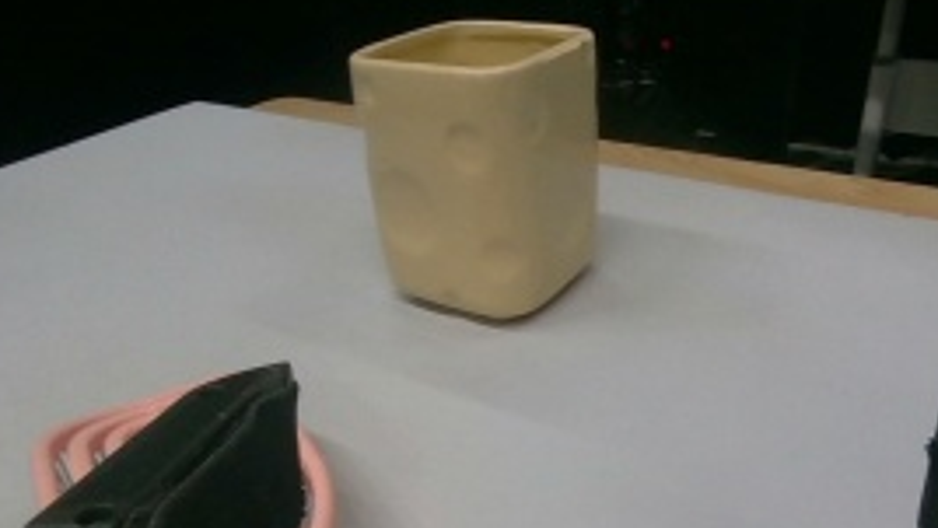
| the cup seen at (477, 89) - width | 9.7 centimetres |
